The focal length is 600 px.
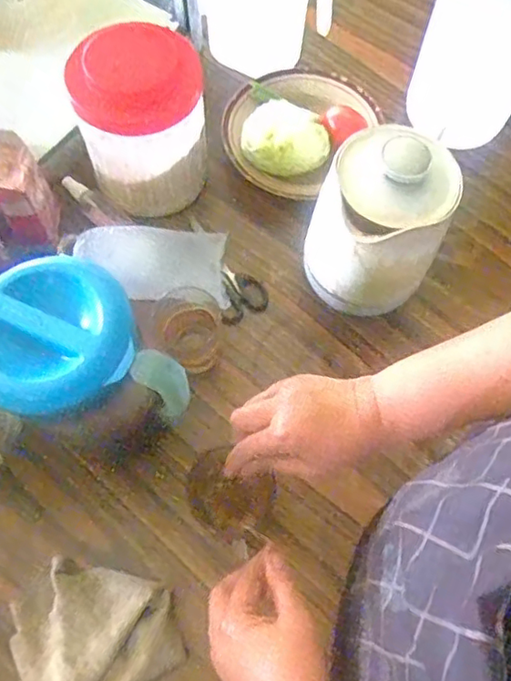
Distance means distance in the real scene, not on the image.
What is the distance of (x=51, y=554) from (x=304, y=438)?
32.4 cm

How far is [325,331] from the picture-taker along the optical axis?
2.312 feet

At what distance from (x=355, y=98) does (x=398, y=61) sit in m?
0.14

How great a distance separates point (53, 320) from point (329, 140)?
43.8 centimetres

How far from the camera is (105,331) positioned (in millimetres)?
438

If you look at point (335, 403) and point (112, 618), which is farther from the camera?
point (112, 618)

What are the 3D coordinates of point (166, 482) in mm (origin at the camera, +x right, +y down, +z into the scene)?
(-95, 151, 633)

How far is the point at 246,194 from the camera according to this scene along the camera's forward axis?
0.75m

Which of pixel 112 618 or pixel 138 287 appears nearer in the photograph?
pixel 112 618

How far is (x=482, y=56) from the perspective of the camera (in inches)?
28.11

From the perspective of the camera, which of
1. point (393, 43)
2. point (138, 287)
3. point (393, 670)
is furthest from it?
point (393, 43)

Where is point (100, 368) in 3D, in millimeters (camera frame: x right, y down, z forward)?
(-112, 20, 432)

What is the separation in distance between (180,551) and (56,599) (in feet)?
0.40

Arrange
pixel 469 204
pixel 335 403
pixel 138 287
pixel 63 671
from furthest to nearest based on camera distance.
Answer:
pixel 469 204 > pixel 138 287 > pixel 63 671 > pixel 335 403

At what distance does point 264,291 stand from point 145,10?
1.481 ft

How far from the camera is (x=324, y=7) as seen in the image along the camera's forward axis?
2.391ft

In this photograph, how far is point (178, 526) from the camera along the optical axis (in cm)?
61.0

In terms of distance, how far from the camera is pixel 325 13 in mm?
733

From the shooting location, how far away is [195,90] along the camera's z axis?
63.4cm

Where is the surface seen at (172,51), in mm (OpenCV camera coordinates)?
(-87, -302, 618)

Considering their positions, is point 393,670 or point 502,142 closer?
point 393,670

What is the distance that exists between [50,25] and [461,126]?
1.909 ft

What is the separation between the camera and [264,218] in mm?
744
